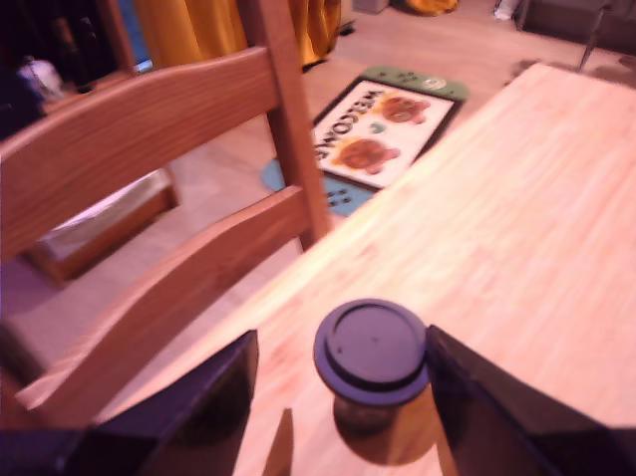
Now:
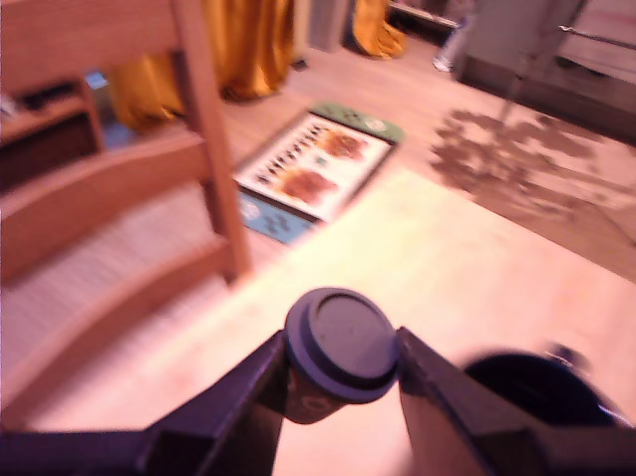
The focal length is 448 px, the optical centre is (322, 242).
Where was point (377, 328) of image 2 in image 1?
moved
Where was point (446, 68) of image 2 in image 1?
[508, 16]
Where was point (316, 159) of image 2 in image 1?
[373, 126]
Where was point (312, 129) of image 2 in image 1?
[366, 95]
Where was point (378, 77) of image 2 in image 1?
[432, 34]
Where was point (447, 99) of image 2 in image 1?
[512, 49]
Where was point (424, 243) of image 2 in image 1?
[599, 149]
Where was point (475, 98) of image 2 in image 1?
[543, 45]
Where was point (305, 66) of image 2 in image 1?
[353, 30]
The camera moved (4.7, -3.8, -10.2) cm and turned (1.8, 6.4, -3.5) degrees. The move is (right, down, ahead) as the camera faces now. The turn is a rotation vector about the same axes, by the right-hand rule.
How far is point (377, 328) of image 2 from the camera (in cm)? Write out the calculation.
In image 1: it moved, so can't triangulate
Depth by eye ≈ 12.6 cm
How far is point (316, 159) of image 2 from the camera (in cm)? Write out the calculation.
In image 1: (373, 126)
Lens distortion: small
Corrected for the turn = (373, 126) rotated by (-1.8, -6.4, 3.5) degrees = (329, 143)
Shift in y = 143 - 159 = -16 px
Pixels from centre = 143 - 242 = -99 px
Depth = (focal length × move down - pixels from centre × move ahead) / shift = (448 × (-3.8) - (-99) × (-10.2)) / (-16) = (-1702.4 - 1009.8) / (-16) = -2712.2 / (-16) = 169.5 cm
